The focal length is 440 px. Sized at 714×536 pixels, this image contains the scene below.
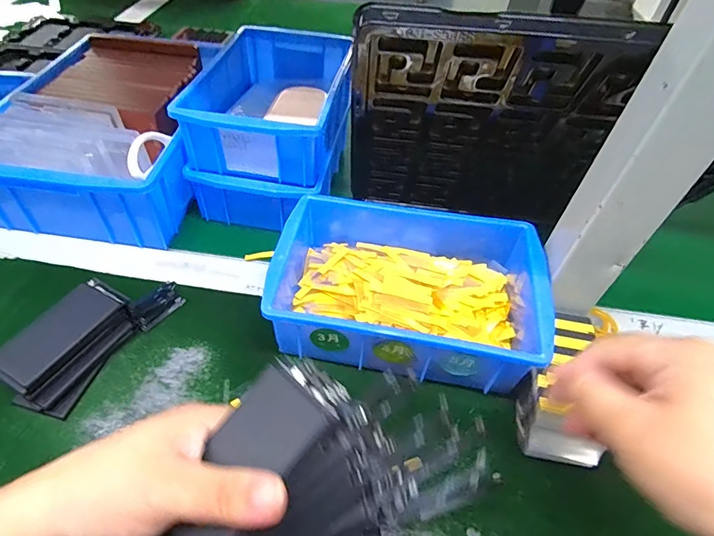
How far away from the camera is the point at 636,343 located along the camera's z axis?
21.1cm

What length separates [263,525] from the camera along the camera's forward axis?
0.17 m

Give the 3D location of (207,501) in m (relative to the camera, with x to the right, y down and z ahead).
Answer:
(-0.060, 0.093, 0.167)

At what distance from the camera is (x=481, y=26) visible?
25.7cm

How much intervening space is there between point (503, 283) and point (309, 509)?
0.831ft

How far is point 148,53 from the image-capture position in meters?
0.52

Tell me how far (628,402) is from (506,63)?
8.20 inches

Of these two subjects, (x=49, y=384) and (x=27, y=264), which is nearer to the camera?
(x=49, y=384)

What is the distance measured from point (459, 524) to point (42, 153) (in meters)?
0.45

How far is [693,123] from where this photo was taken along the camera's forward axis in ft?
0.80

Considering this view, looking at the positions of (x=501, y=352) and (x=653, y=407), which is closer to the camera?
(x=653, y=407)

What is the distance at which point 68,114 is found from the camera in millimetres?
409

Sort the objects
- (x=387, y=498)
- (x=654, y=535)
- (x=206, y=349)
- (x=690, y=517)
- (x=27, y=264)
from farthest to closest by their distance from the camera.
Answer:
(x=27, y=264), (x=206, y=349), (x=654, y=535), (x=387, y=498), (x=690, y=517)

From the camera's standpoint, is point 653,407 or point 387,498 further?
point 387,498

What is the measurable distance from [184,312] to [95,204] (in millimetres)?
125

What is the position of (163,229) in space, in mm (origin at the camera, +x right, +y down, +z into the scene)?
(-186, -37, 408)

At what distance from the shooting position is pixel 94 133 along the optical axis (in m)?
0.41

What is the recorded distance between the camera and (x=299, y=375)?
0.21m

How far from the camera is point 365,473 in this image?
7.93 inches

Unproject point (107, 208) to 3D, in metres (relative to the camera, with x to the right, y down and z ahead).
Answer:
(-0.224, -0.053, 0.377)

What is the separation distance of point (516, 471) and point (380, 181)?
10.77 inches

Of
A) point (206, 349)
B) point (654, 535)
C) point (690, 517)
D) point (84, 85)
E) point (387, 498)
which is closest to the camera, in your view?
point (690, 517)

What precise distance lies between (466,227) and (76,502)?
32.5 cm
